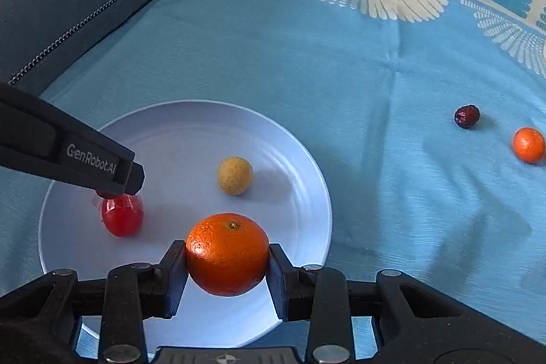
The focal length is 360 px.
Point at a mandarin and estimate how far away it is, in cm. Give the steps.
Location: (227, 253)
Edge pixels: (185, 255), (268, 255)
Size in pixels = 268 - 185 = 83 px
True size: about 3.0 cm
Depth = focal length * true size / size in pixels = 360 * 3.0 / 83 = 13.0 cm
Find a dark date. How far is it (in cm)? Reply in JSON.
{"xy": [467, 116], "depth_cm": 28.3}
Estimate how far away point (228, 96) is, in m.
0.326
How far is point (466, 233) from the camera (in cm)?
22.1
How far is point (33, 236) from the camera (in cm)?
23.9
